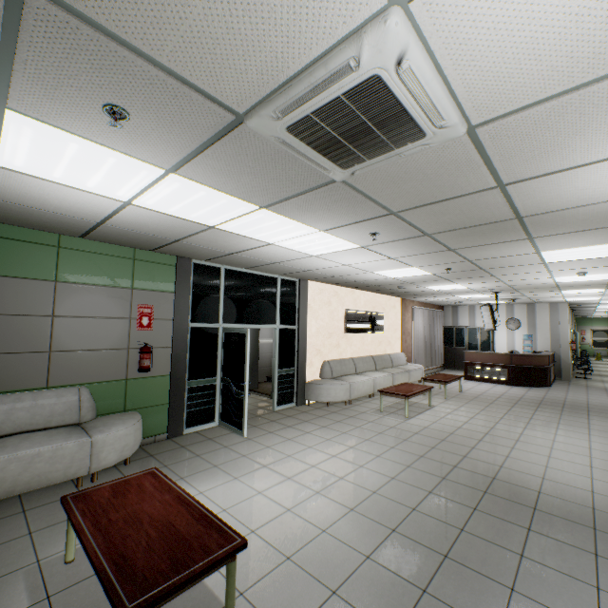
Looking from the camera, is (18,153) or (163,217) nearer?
(18,153)

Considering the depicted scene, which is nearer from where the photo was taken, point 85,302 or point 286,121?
point 286,121

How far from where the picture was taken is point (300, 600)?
2264 millimetres

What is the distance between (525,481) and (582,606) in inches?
82.9

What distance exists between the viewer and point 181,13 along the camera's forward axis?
1.23 m

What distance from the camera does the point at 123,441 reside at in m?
4.18

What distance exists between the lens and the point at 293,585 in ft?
7.86

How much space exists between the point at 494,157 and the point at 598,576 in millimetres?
3540

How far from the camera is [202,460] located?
4570mm

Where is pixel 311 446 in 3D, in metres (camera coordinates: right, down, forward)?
(0.12, 2.43, 5.21)

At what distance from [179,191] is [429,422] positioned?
6.59 meters

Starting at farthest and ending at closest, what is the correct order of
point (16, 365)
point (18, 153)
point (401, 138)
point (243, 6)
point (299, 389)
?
point (299, 389), point (16, 365), point (18, 153), point (401, 138), point (243, 6)

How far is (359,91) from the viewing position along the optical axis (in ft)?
5.08

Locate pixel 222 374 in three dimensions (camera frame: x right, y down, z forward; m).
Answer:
(-1.68, 1.46, 6.29)

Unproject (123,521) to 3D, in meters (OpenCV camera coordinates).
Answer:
(-1.38, 1.65, 2.32)

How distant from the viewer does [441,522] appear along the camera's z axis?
3.22 meters

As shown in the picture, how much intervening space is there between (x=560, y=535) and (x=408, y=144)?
401 centimetres

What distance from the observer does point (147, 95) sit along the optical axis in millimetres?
1680

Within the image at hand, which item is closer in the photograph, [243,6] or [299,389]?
[243,6]

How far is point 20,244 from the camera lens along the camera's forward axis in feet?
13.4

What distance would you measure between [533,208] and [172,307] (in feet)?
17.9

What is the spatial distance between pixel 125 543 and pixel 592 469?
6093 mm

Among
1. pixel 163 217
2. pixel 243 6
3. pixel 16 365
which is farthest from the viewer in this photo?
pixel 16 365
